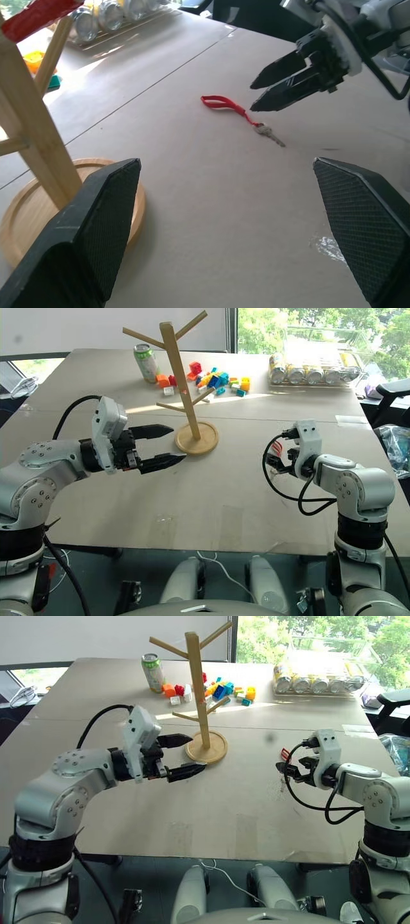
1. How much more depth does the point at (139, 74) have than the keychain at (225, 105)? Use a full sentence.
Behind the keychain at (225, 105), at a greater camera distance, sits the point at (139, 74), by 61 mm.
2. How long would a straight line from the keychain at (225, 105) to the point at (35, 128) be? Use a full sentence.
The 3D distance between the keychain at (225, 105) and the point at (35, 128) comes to 266 mm.
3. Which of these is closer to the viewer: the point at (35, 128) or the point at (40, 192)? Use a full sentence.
In the depth comparison of the point at (35, 128) and the point at (40, 192), the closer one is the point at (35, 128).
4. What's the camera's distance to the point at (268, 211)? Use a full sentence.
From the lens, the point at (268, 211) is about 266 mm away.
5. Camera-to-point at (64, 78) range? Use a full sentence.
Relative to the camera, the point at (64, 78) sits at a depth of 419 mm.
